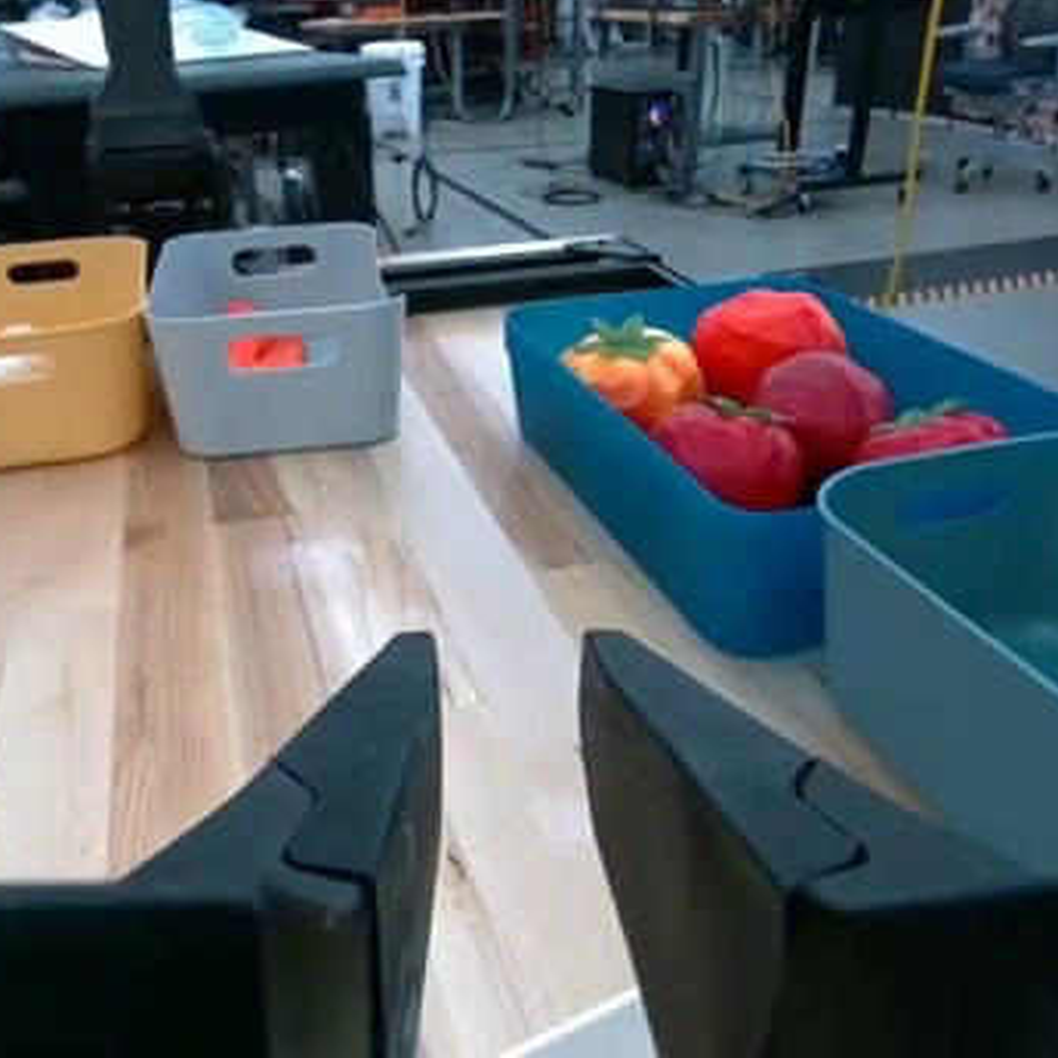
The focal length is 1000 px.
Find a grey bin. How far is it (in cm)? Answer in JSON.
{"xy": [300, 269], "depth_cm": 68.3}
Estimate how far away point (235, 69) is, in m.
1.084
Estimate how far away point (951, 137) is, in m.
5.931
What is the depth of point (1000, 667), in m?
0.250
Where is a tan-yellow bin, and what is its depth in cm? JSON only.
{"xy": [13, 380], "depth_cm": 51.4}
